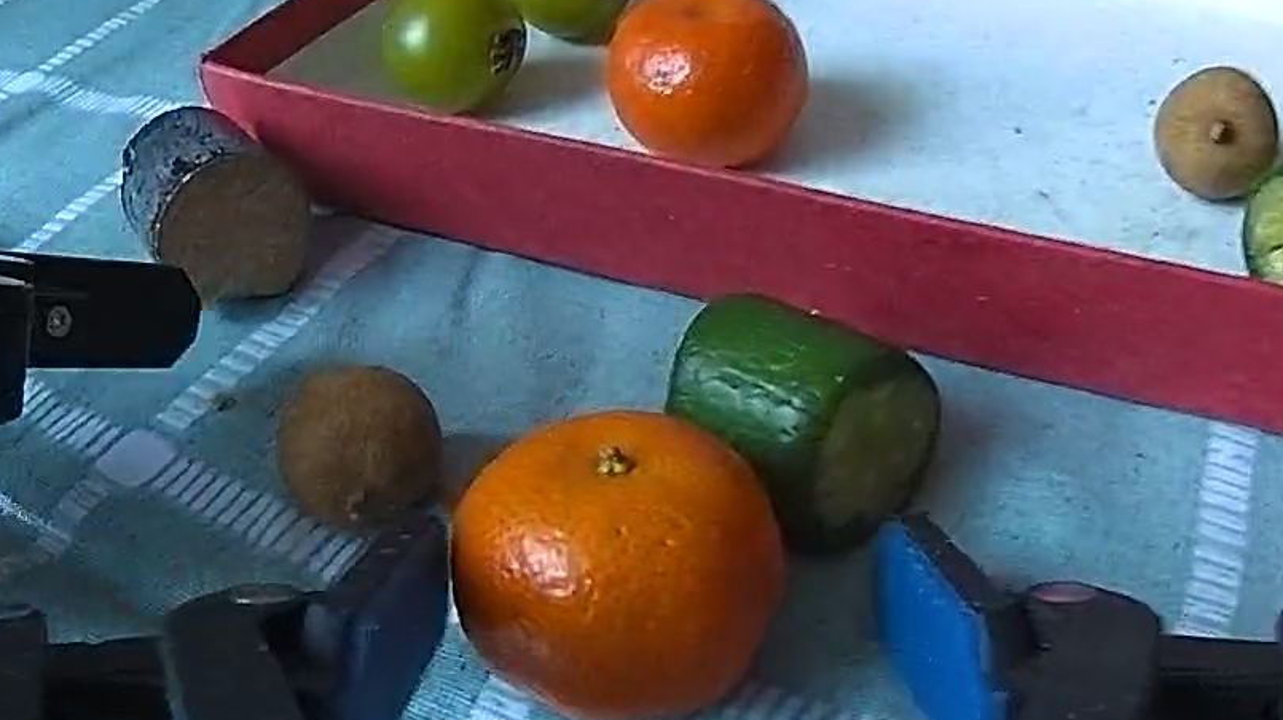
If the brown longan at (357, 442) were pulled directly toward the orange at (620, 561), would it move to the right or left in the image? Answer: Right
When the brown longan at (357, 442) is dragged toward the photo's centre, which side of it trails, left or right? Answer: Left
